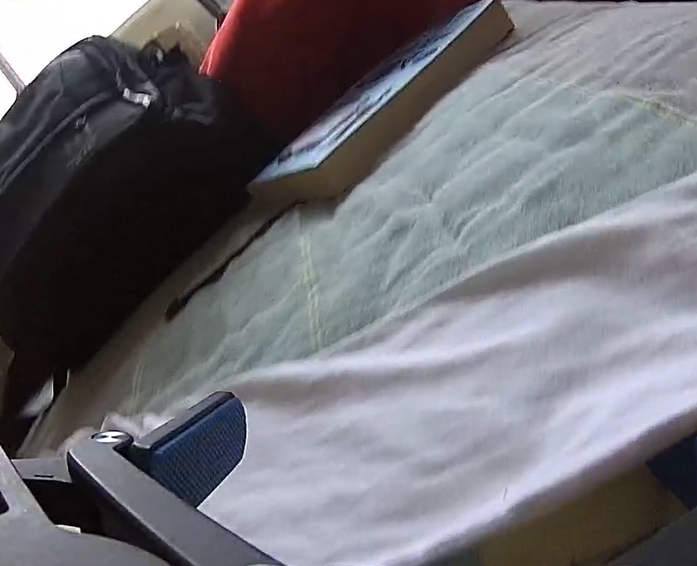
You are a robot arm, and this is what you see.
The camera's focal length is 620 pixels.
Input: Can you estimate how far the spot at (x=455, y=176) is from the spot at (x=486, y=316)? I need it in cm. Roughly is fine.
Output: 14 centimeters.
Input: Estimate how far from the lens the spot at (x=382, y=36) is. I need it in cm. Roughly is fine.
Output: 71 centimeters.
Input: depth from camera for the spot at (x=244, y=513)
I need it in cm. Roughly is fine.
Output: 21 centimeters.
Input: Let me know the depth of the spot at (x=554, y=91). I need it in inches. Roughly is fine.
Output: 13 inches.
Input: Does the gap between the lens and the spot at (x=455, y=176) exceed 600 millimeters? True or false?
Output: False.
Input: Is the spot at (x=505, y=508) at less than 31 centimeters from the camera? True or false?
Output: True.
